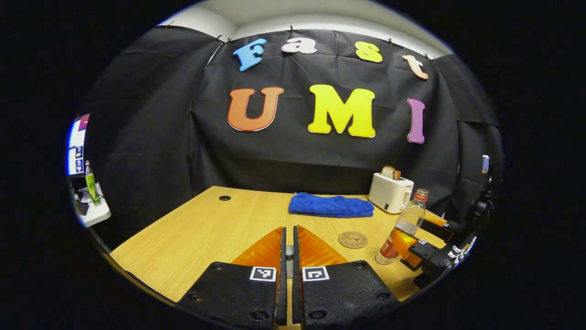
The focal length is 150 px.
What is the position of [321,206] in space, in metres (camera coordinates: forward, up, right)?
(0.530, -0.165, 0.115)

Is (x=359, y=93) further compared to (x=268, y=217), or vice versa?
(x=359, y=93)

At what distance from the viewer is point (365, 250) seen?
11.39 inches

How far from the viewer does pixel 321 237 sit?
36.9cm

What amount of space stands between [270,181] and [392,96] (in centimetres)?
85.9

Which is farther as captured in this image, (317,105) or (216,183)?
(216,183)

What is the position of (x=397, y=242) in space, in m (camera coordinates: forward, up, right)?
(0.182, -0.158, 0.197)

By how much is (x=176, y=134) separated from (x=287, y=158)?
24.69 inches

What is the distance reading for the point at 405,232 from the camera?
0.180 meters

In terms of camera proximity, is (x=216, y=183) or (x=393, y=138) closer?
(x=393, y=138)

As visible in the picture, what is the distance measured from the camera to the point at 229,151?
689 mm

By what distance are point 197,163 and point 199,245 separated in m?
0.602

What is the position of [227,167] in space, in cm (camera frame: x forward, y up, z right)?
(70.9, 0.3, -33.2)

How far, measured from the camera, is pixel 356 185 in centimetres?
69.3

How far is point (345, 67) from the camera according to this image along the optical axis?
1.958 ft

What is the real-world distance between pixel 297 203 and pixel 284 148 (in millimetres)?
298

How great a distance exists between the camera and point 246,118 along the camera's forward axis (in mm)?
685

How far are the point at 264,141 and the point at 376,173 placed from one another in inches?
23.26

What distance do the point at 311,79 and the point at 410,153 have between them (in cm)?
70.4

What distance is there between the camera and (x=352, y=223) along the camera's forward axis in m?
0.445

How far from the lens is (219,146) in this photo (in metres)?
0.689
